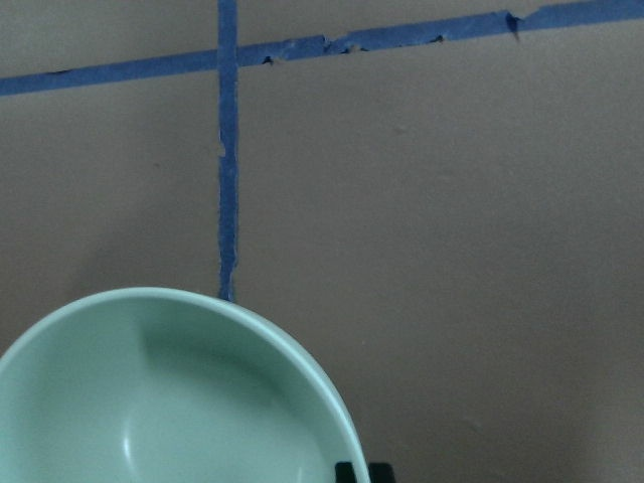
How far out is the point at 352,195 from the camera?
8.04 inches

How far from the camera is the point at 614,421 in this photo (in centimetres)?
17.6

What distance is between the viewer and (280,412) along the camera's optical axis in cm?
18.7

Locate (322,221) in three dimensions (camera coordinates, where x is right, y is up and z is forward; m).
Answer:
(0.000, 0.008, 0.207)

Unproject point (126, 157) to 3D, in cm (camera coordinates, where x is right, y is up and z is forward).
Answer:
(-9.8, 4.1, 23.2)

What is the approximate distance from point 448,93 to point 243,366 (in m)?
0.142

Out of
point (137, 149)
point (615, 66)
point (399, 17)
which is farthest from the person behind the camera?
point (137, 149)

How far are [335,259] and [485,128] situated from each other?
0.083 metres

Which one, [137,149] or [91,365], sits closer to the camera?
[91,365]

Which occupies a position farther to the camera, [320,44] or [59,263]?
[59,263]

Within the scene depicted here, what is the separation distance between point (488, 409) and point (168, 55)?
0.712 ft

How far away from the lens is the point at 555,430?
0.181 m

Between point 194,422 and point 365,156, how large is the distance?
134 mm

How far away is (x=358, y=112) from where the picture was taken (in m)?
0.205

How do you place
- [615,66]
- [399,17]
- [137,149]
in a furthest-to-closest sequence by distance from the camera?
[137,149] > [399,17] > [615,66]

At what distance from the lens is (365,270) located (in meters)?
0.201

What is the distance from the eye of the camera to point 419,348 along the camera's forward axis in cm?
19.5

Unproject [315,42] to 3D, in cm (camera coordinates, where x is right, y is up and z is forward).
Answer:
(-0.4, 9.0, 21.1)

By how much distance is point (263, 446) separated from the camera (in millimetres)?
188

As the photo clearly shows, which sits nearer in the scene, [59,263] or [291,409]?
[291,409]

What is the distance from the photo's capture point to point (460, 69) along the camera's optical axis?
7.71 inches

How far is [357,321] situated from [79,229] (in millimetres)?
148

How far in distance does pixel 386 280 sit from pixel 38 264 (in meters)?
0.180
